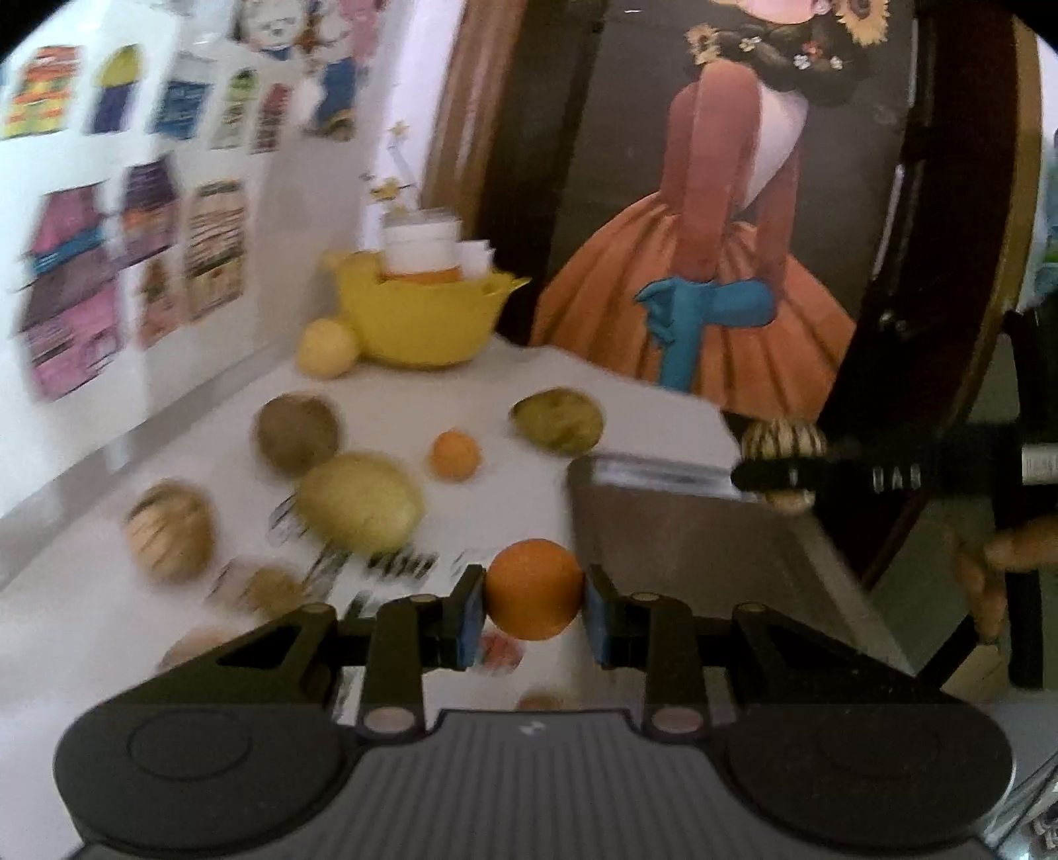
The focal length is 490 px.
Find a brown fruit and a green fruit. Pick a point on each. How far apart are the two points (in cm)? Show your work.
Brown fruit: pixel (299, 428), depth ≈ 27.6 cm
Green fruit: pixel (560, 419), depth ≈ 37.7 cm
Difference across the image ≈ 16.4 cm
Depth difference = 37.7 - 27.6 = 10.1 cm
Straight-line distance = √(difference across the image² + depth difference²) = √(16.4² + 10.1²) = 19.3 cm
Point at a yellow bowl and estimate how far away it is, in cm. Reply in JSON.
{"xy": [405, 323], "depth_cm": 43.9}
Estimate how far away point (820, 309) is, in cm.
77.0
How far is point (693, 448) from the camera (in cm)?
47.4
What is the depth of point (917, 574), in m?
0.65
